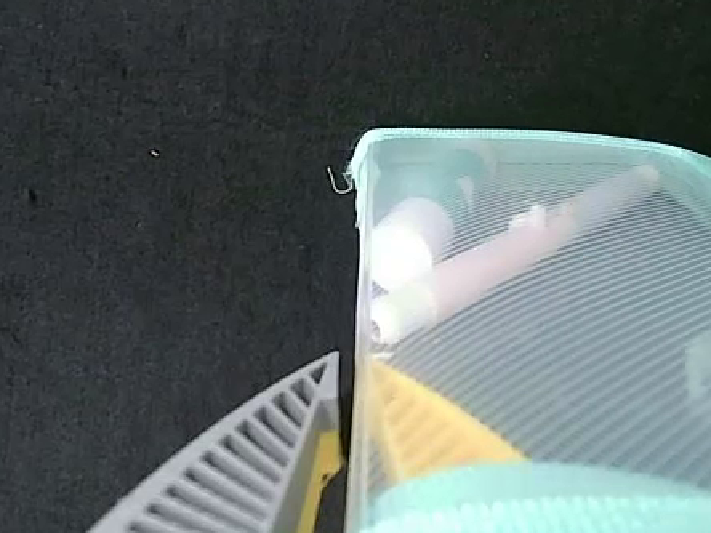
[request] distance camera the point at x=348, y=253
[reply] 24.8 centimetres
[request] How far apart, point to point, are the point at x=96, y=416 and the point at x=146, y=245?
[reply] 6.3 centimetres
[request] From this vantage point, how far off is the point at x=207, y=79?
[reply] 23.9 centimetres
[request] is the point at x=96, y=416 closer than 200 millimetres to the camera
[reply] No
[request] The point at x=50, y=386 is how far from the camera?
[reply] 25.8 centimetres
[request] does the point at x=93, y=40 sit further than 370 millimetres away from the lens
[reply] No
